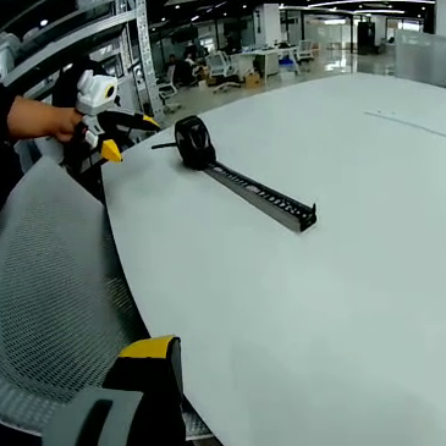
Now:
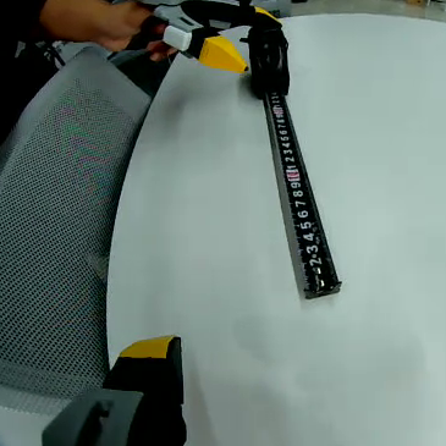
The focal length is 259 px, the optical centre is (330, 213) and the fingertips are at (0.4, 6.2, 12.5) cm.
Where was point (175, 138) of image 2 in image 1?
[144, 208]
